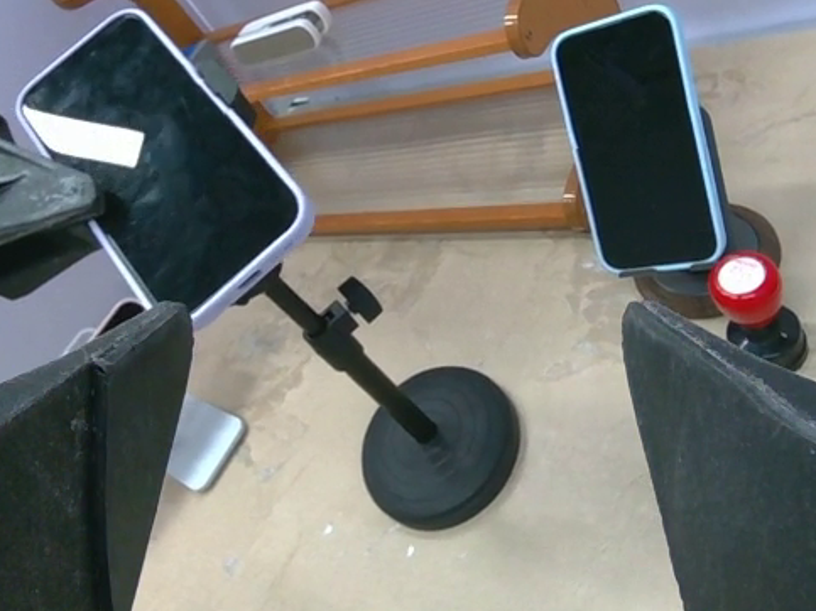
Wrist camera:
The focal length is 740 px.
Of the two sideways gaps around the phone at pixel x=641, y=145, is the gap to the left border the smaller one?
no
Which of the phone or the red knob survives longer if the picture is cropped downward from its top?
the red knob
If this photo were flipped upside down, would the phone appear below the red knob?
yes
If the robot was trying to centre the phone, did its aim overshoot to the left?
yes
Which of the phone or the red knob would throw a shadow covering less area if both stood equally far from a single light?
the red knob
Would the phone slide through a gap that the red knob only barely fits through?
no
